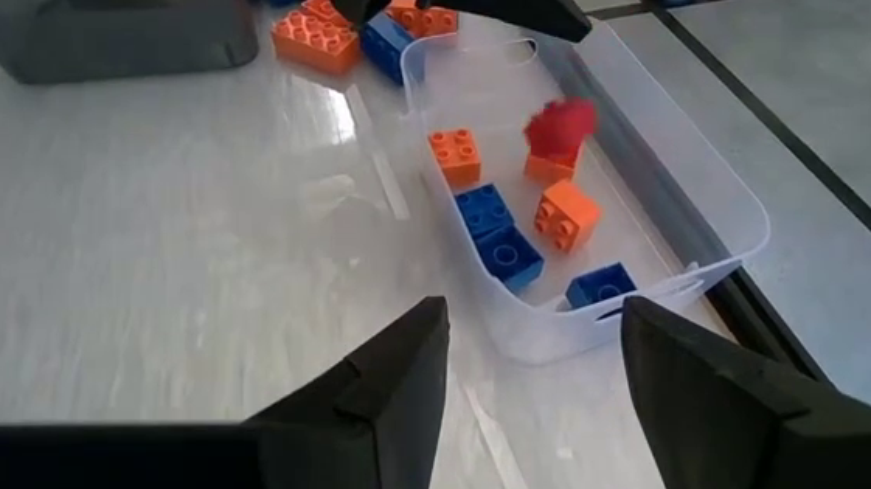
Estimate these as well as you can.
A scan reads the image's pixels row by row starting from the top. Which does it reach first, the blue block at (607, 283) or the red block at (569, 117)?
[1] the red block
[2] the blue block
[1] the red block

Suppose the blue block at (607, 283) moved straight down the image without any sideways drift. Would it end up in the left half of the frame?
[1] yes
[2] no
[2] no

